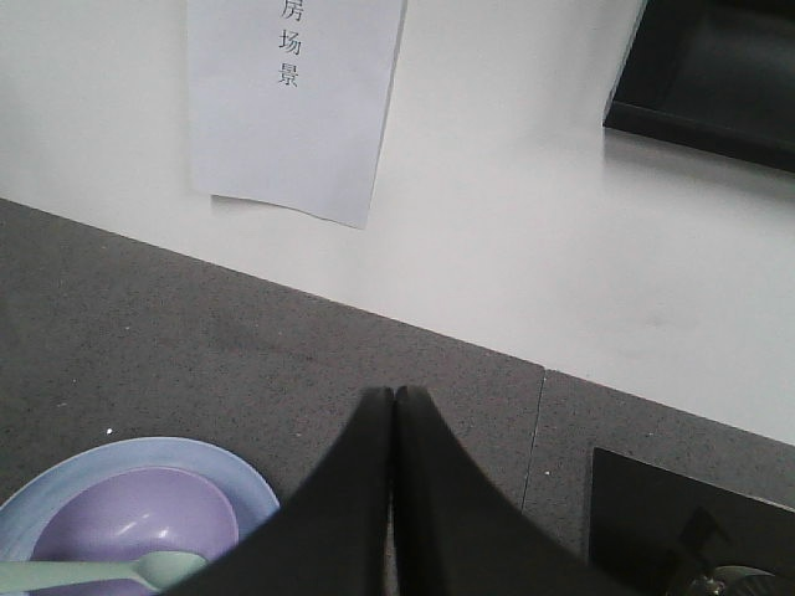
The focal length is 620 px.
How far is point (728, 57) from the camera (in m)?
0.471
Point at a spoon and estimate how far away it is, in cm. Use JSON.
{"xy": [158, 570], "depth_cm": 44.7}
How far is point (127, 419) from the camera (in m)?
0.585
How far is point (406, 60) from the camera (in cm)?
59.7
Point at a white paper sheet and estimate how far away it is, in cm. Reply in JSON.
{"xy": [291, 75], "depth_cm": 63.2}
